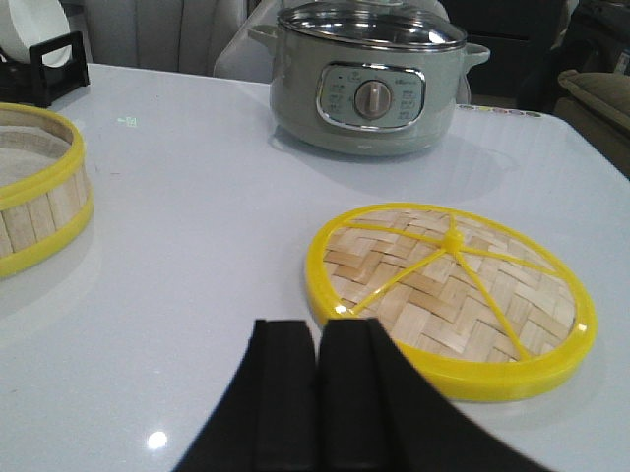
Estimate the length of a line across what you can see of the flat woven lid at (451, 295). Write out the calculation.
Real size ~ 21.5 cm
Endpoints: (326, 224), (576, 367)
Size in pixels = sqrt((576 - 326)**2 + (367 - 224)**2) = 288 px
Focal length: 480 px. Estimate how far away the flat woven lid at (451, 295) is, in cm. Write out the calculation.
Depth = focal length * real size / size in pixels = 480 * 21.5 / 288 = 35.8 cm
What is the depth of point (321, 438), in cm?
8.0
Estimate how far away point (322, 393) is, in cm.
9.0
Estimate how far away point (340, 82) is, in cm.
53.4
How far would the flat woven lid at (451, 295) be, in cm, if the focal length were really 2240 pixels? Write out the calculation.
Depth = focal length * real size / size in pixels = 2240 * 21.5 / 288 = 167.2 cm
